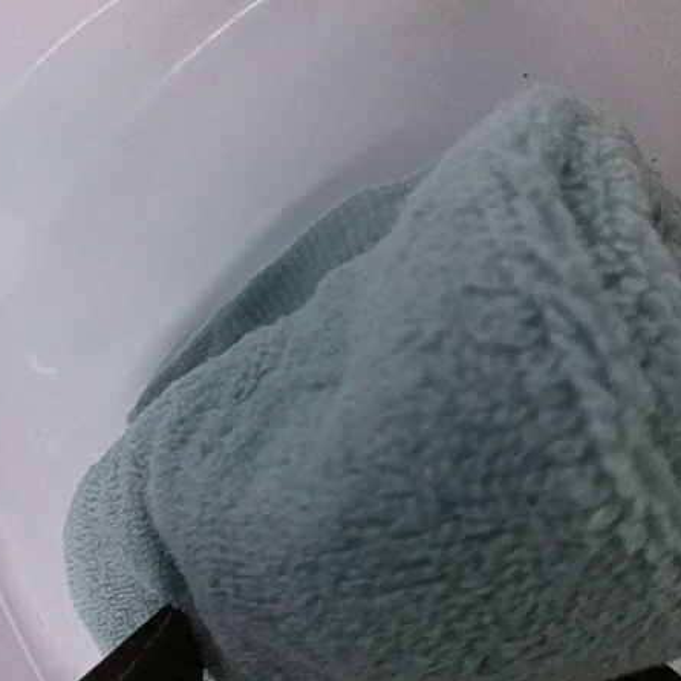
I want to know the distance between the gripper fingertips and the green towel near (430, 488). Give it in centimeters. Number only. 5.5
